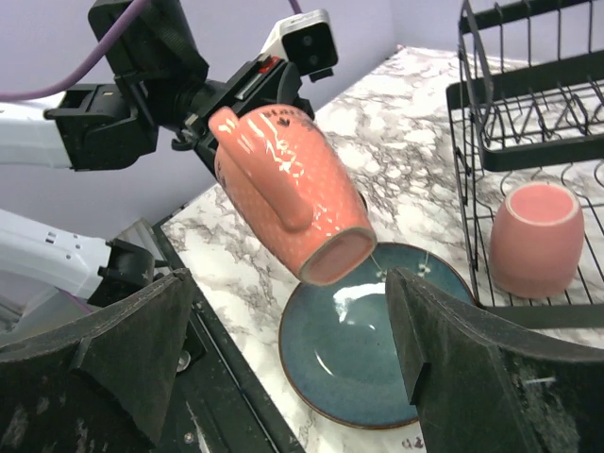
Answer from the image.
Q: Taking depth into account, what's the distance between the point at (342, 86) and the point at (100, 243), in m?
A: Estimated: 0.667 metres.
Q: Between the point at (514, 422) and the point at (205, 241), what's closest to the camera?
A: Should be the point at (514, 422).
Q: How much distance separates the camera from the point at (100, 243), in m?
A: Around 0.463 metres.
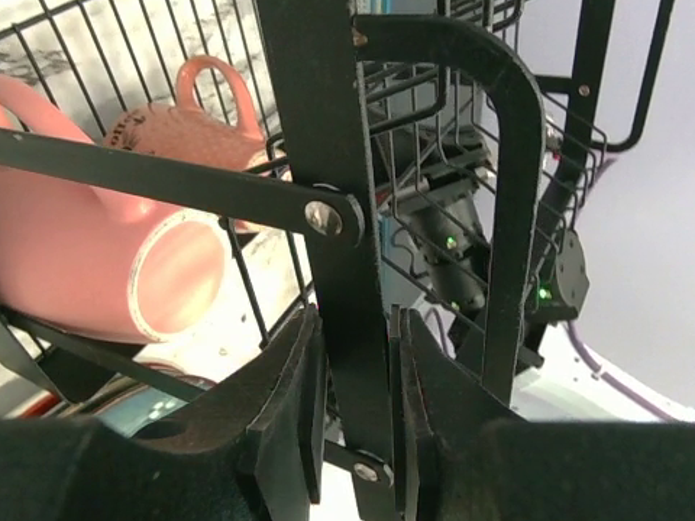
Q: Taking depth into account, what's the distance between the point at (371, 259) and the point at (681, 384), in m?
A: Estimated: 0.916 metres.
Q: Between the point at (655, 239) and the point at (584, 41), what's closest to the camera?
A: Should be the point at (584, 41).
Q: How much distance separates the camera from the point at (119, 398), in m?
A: Around 0.315 metres.
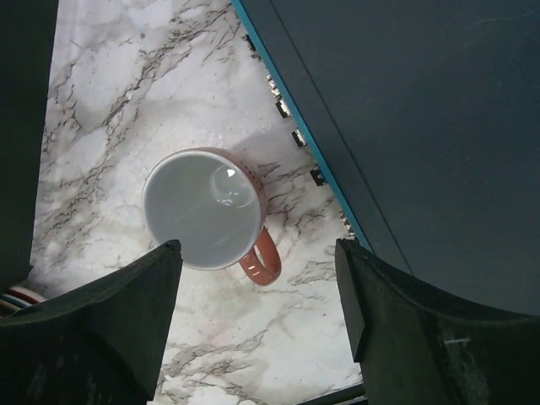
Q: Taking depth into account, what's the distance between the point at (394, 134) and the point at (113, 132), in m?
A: Estimated: 0.217 metres.
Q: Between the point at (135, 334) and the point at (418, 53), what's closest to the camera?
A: Should be the point at (135, 334).
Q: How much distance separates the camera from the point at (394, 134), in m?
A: Around 0.202 metres.
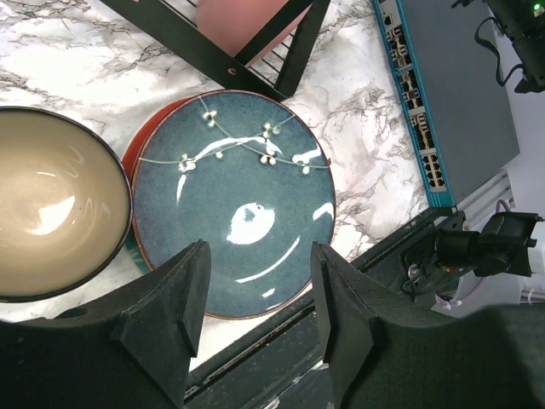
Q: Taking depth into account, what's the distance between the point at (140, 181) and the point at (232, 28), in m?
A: Estimated: 0.160 metres.
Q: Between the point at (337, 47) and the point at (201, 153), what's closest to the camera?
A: Should be the point at (201, 153).
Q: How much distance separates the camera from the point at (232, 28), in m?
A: Around 0.297 metres.
